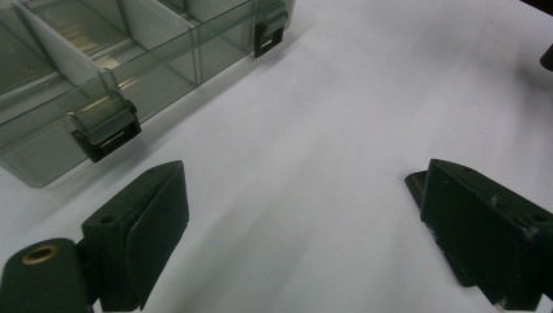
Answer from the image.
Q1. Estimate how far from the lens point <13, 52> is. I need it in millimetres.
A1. 141

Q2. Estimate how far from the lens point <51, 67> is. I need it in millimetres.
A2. 158

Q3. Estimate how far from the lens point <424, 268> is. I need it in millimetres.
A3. 140

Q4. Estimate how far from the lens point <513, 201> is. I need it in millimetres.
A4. 69

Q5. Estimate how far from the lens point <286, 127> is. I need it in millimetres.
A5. 173

